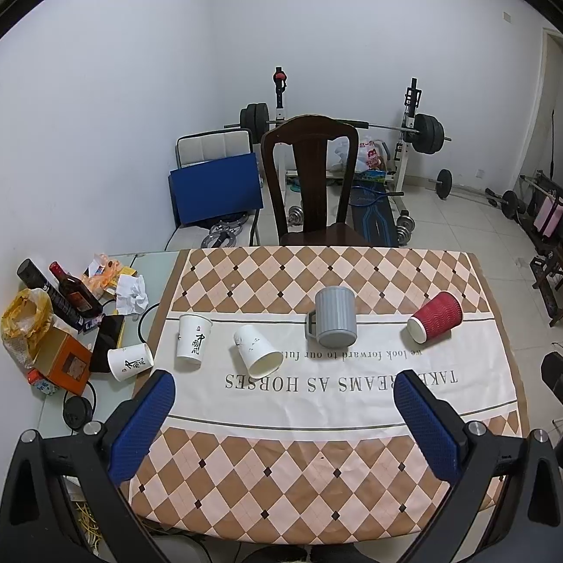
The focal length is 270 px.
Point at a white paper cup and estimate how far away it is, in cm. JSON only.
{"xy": [262, 358], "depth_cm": 48.2}
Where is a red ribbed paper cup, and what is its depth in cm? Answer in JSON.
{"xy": [443, 313], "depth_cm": 47.5}
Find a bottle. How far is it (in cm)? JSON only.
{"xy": [72, 288], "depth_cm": 51.6}
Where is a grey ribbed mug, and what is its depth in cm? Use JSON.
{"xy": [334, 323], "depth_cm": 48.1}
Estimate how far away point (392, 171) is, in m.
1.933
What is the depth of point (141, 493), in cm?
34.7
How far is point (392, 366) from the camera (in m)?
0.492
